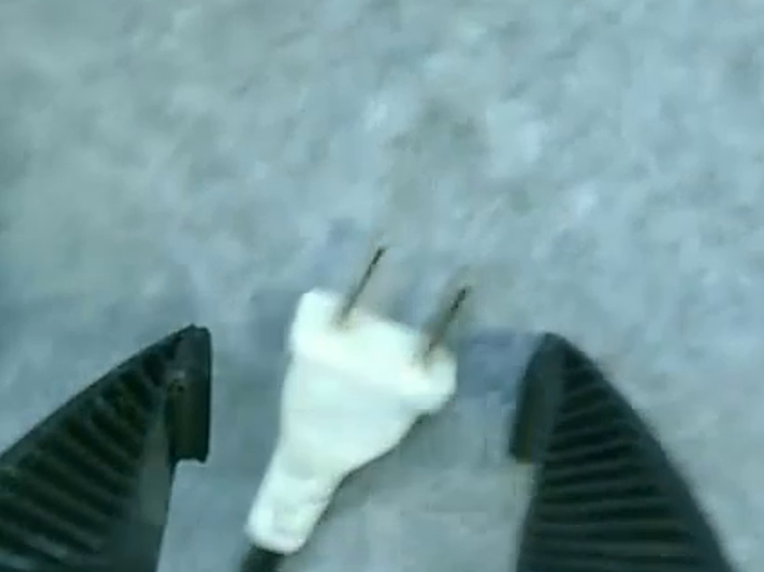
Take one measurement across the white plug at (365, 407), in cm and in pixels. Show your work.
Real size ≈ 2.0 cm
Edges: (281, 389), (417, 419)
Size in pixels = √((417 − 281)² + (419 − 389)²) = 139 px
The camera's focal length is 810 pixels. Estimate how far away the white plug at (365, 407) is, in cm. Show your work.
Depth = focal length × real size ÷ size in pixels = 810 × 2.0 ÷ 139 = 11.7 cm
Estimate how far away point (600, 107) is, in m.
0.111
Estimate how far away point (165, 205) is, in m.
0.125
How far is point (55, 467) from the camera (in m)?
0.095
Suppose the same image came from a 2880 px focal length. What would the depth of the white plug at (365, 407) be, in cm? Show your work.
Depth = focal length × real size ÷ size in pixels = 2880 × 2.0 ÷ 139 = 41.4 cm
